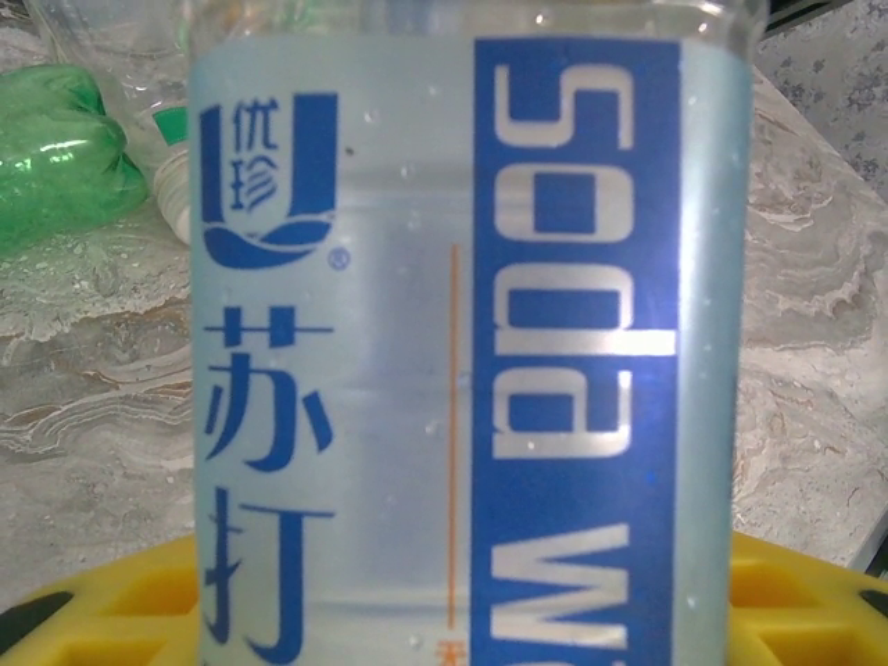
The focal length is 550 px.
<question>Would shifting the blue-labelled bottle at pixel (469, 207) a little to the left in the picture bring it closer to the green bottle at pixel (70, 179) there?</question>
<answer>yes</answer>
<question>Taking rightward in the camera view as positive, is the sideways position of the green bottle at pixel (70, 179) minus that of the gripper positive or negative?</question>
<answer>negative</answer>
